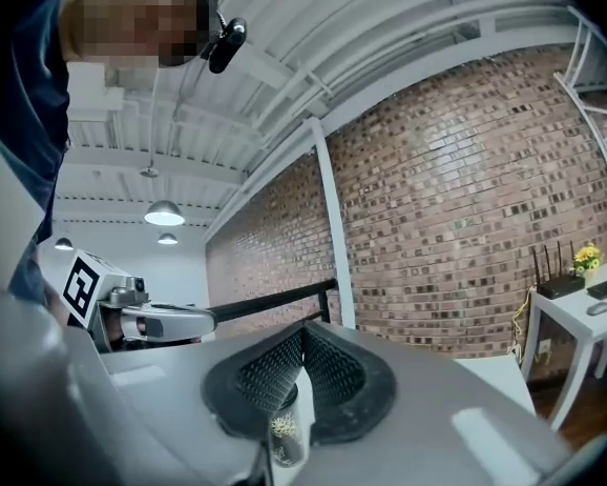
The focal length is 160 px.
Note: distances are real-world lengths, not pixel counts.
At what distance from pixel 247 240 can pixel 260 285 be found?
0.790 metres

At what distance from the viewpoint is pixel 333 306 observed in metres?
1.336

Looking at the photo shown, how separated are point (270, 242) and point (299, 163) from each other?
103.0 centimetres

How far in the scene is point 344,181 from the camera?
1293 mm

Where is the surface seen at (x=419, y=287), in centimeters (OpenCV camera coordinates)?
(75.6, 29.1, 86.9)

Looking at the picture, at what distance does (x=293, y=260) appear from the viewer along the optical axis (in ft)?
5.606

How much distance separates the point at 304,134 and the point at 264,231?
131.3cm

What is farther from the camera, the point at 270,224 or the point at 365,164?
the point at 270,224

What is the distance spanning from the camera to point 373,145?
1.087 m

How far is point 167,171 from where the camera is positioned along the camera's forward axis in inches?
68.07

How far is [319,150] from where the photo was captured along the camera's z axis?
126.4 cm

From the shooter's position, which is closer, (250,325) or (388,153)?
(388,153)

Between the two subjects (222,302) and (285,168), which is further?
(222,302)

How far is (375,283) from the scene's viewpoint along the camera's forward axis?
1093mm

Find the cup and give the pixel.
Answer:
(284,430)

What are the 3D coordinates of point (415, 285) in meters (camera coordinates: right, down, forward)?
(0.737, 0.280, 0.891)

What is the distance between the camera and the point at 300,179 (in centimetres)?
164.9

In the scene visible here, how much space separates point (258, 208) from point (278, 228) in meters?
0.597
